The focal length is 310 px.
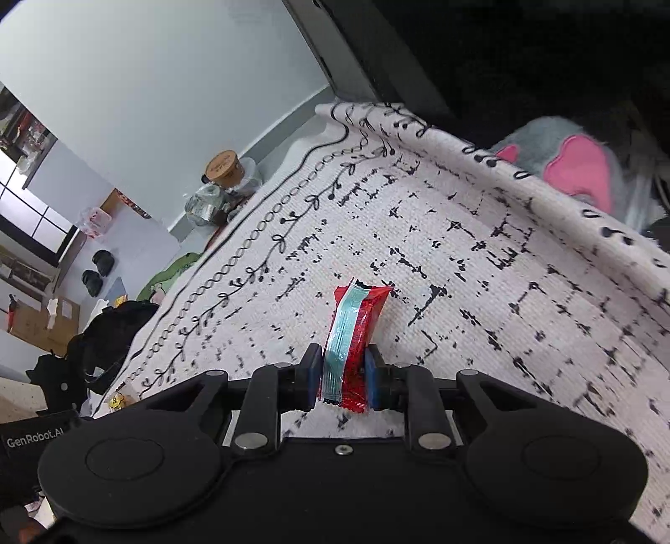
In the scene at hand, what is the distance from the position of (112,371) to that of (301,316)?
914 mm

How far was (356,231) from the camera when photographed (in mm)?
230

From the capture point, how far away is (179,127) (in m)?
0.94

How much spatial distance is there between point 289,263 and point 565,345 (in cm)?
20.4

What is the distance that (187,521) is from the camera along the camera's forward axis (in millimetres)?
33

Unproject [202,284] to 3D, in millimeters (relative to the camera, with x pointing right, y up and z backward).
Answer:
(-137, -9, -282)

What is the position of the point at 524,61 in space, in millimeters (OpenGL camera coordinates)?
(113, 134, -137)

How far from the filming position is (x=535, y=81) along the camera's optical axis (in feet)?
0.48

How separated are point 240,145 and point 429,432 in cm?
128.9

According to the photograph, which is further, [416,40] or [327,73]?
[327,73]

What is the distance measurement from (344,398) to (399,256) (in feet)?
0.35

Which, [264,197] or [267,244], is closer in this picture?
[267,244]

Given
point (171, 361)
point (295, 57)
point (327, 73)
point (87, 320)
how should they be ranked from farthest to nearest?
1. point (87, 320)
2. point (327, 73)
3. point (295, 57)
4. point (171, 361)

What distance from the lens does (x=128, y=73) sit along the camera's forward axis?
27.14 inches

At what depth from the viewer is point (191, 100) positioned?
90.3cm

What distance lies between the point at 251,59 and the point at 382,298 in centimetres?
117.0

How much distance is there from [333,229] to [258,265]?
73mm

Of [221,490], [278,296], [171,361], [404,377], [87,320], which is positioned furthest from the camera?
[87,320]

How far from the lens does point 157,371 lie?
0.27m

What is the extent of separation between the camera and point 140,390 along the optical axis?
0.864 feet

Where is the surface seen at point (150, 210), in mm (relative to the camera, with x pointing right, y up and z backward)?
(-776, 257, -1060)

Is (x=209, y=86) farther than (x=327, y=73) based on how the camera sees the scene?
No

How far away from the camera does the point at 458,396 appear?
0.273 feet
